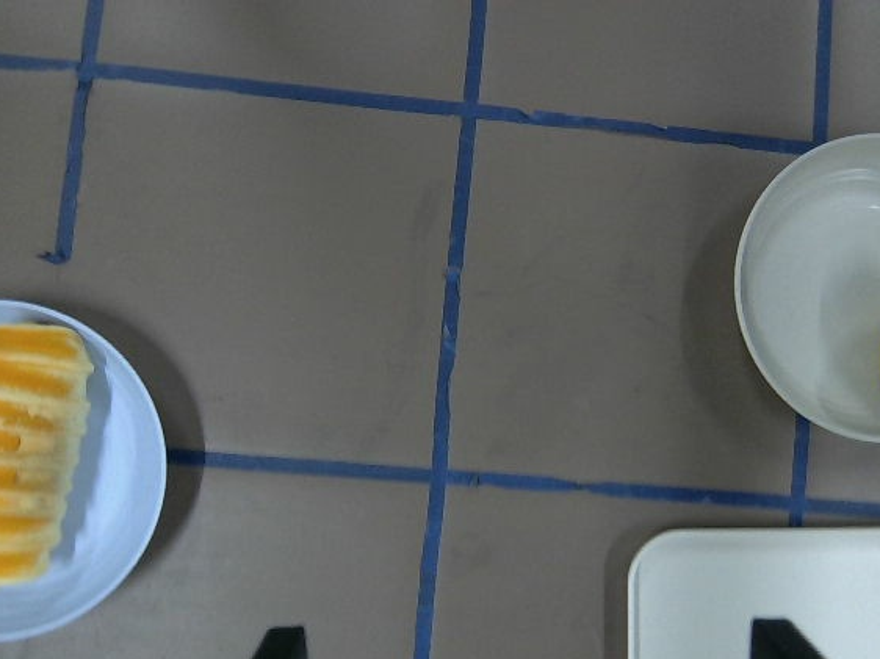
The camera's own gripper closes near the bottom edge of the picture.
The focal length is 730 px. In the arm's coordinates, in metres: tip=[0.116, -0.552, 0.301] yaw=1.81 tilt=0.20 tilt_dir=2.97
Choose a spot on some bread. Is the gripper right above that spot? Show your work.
Bread: at (30, 368)
Going straight down, the gripper lands at: (456, 508)
Gap right in the image ≈ -0.243 m
Gap up in the image ≈ 0.089 m
Image right, in the arm's axes = (cos(yaw), sin(yaw)) = (cos(1.81), sin(1.81)) = (-0.237, 0.972)
Image up, in the arm's axes = (-sin(yaw), cos(yaw)) = (-0.972, -0.237)
Move = gap right * image right + gap up * image up = -0.243 * (-0.237, 0.972) + 0.089 * (-0.972, -0.237) = (-0.029, -0.257) m
Goal = tip + move = (0.116, -0.552) + (-0.029, -0.257) = (0.087, -0.809) m
Length of the move = sqrt((-0.029)^2 + (-0.257)^2) = 0.259 m
Lined up (within 0.02 m)? 0.259 >= 0.02, so no
